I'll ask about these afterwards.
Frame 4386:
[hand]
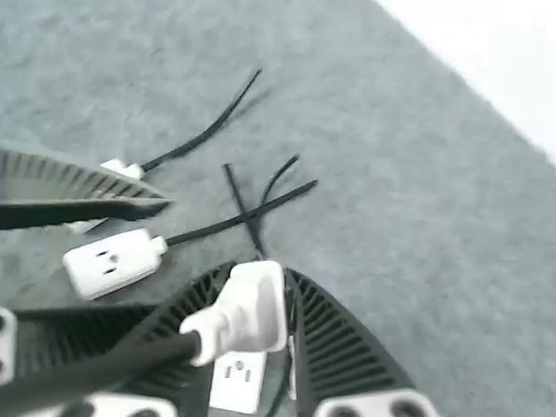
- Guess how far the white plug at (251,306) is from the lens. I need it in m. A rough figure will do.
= 0.09
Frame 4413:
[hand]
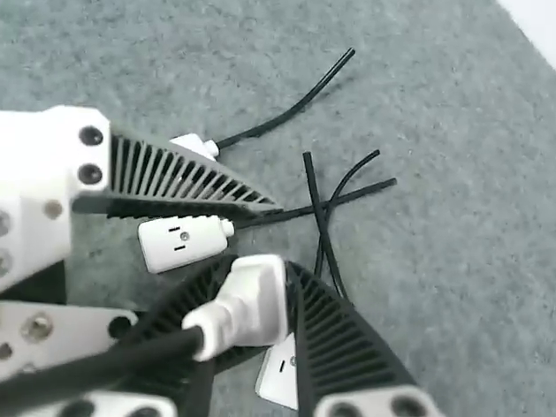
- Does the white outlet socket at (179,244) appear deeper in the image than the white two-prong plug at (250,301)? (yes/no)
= Yes
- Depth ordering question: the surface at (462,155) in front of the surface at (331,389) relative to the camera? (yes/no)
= No
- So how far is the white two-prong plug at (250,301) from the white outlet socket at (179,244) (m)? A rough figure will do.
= 0.15
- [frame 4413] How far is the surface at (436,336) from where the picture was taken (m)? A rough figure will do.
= 0.28
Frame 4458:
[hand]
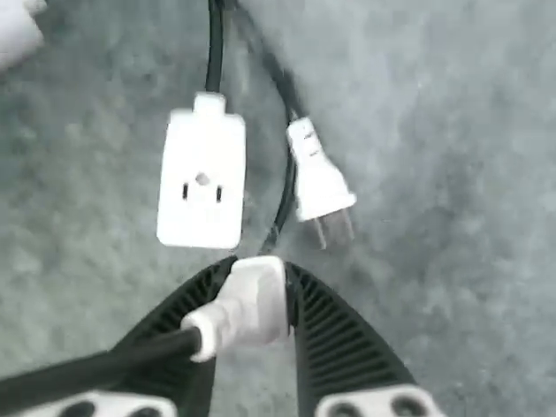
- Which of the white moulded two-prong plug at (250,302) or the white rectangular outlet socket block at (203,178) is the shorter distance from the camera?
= white moulded two-prong plug
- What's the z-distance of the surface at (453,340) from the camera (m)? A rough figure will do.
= 0.18
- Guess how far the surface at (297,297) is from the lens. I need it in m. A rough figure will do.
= 0.11
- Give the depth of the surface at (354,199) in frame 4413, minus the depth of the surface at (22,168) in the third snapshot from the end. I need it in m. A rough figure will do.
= 0.17
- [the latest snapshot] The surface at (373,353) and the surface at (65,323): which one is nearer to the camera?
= surface at (373,353)
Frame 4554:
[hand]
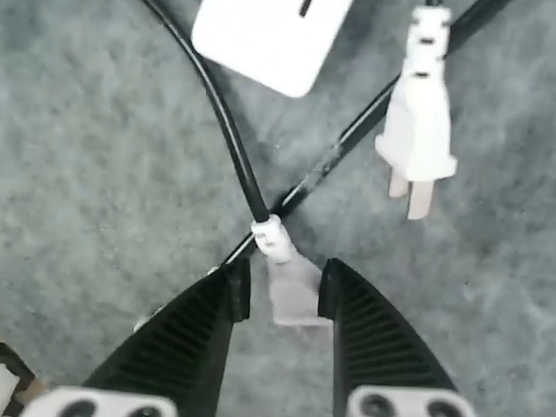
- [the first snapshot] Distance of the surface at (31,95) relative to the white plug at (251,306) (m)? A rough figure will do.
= 0.29
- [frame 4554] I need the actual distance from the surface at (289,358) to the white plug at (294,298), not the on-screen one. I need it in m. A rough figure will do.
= 0.03
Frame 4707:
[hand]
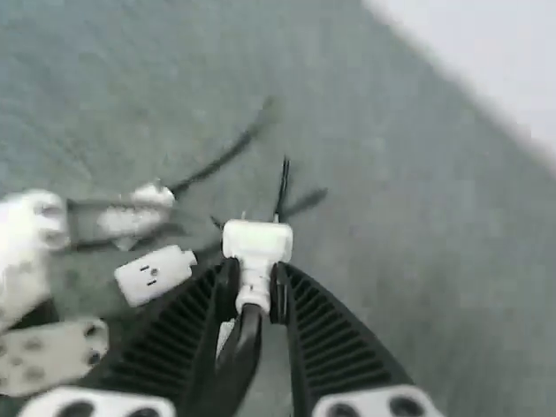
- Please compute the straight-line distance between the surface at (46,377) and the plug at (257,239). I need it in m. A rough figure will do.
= 0.09
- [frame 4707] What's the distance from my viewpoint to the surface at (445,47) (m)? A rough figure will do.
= 0.44
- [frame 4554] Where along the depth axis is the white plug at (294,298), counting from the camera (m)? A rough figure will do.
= 0.14
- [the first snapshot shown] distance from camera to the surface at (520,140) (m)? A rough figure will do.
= 0.41
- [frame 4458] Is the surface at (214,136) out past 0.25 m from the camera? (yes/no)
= No
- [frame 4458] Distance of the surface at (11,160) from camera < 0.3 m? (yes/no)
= Yes
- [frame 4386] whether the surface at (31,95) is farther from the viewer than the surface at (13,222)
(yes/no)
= Yes
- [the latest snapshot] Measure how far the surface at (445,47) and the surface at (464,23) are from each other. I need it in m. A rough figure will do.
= 0.03
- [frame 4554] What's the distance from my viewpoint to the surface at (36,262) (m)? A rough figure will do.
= 0.14
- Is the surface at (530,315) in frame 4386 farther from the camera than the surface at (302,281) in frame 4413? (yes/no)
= Yes
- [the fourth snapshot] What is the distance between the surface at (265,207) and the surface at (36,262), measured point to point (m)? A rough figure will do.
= 0.08
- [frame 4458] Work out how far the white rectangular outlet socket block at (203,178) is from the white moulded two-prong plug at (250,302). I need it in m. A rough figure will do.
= 0.06
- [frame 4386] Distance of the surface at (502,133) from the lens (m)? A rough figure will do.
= 0.41
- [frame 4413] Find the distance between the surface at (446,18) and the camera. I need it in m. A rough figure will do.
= 0.37
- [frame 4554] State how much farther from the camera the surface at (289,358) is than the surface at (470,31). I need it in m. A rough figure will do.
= 0.04
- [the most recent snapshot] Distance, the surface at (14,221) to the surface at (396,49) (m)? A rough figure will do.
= 0.44
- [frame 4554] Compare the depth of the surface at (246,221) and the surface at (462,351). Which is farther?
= surface at (462,351)
